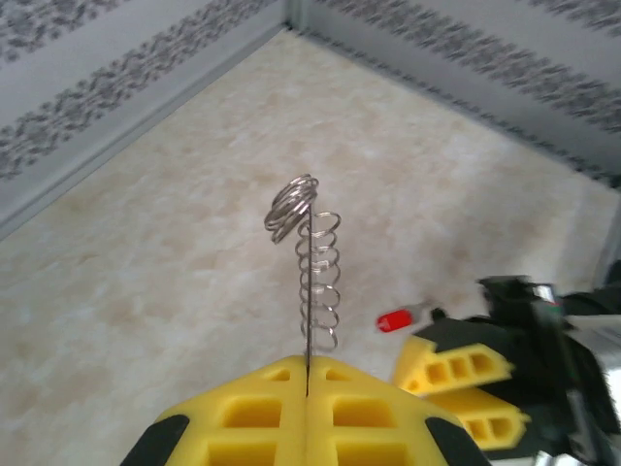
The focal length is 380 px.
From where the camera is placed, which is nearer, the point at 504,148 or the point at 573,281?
the point at 573,281

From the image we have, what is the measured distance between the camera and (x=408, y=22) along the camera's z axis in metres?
0.721

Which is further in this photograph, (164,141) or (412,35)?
(412,35)

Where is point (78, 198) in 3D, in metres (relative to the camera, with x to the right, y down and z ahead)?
(-0.338, -0.056, 0.566)

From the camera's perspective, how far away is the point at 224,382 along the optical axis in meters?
0.448

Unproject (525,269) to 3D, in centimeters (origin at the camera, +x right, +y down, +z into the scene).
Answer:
(31.7, 4.8, 54.3)

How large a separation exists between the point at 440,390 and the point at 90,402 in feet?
1.317

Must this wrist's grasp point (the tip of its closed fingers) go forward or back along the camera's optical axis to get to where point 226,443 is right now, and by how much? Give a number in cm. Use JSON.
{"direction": "back", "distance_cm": 3.5}

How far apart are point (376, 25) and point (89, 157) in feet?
1.950

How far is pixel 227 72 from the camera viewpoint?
727 millimetres

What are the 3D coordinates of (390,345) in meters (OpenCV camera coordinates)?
(0.109, 0.137, 0.479)

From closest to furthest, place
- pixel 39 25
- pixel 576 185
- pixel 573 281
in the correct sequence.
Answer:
pixel 39 25
pixel 573 281
pixel 576 185

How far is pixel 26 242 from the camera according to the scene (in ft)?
1.721

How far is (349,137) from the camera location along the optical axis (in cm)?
65.7

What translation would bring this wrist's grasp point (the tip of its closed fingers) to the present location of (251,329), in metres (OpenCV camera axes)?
(-0.066, 0.083, 0.387)

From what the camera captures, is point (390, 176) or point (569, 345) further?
point (390, 176)

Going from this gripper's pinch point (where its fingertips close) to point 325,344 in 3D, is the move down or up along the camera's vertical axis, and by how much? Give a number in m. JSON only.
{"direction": "down", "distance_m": 0.100}

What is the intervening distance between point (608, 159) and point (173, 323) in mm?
771

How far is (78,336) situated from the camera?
0.464 meters

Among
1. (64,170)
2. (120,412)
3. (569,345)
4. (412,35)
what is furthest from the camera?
(412,35)

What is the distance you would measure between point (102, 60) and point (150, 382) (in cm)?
45.8

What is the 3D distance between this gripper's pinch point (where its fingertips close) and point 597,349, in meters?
0.124

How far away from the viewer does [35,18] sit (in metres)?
0.458

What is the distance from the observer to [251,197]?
22.93 inches

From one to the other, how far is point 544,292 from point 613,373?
7.2 cm

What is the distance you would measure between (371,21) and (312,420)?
2.794 ft

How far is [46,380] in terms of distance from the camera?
438mm
